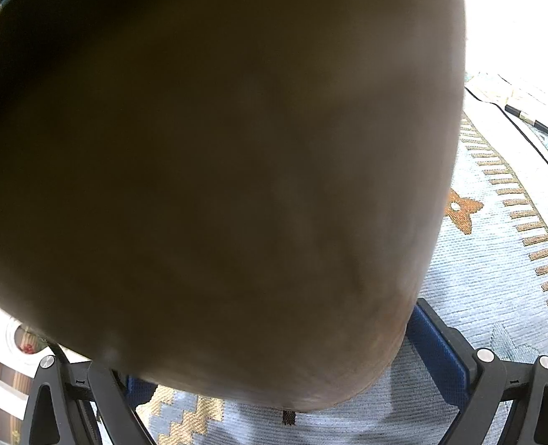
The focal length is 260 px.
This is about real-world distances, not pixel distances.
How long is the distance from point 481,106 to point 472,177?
0.142 m

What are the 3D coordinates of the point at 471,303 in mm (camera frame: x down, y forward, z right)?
(40, 93, 95)

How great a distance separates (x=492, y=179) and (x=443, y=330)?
132 millimetres

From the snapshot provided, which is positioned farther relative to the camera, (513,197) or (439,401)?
(513,197)

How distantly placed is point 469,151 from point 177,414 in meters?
0.268

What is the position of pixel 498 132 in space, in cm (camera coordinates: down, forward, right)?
(-8.7, 15.9, 20.8)

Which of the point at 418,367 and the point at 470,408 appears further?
the point at 418,367

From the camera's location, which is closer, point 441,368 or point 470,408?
point 470,408

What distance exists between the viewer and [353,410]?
8.3cm

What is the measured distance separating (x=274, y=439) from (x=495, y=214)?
176 millimetres

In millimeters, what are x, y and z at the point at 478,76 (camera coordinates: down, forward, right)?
(-241, 263, 324)

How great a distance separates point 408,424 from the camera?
7.0 cm

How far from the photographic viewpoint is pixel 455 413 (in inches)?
2.54

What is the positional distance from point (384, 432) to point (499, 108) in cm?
32.1

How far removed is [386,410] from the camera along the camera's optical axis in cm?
7.9

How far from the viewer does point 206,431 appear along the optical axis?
9.2cm

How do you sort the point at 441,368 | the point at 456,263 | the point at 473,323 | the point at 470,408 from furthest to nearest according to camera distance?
the point at 456,263 > the point at 473,323 > the point at 441,368 > the point at 470,408

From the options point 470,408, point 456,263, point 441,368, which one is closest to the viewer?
point 470,408

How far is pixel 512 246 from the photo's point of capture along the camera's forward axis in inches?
3.91

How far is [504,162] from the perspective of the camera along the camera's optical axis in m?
0.137

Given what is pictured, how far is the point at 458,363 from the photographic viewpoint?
0.058m

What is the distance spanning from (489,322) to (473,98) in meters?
0.280

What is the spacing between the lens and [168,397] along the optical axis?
0.351 ft
